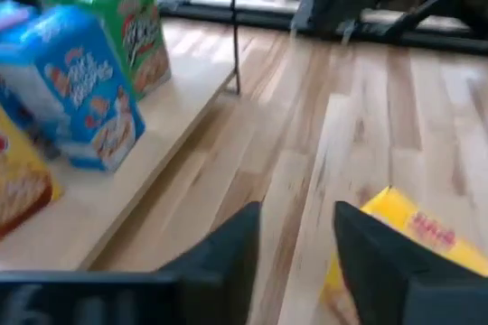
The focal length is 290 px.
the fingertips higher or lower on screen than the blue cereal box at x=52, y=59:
lower
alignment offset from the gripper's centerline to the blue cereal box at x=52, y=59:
17.3 cm left, then 5.6 cm up
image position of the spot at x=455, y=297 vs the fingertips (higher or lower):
lower
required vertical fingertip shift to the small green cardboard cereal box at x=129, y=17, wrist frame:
9.8 cm up
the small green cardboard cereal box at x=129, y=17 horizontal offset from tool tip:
16.8 cm left
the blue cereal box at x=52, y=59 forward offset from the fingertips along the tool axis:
12.8 cm
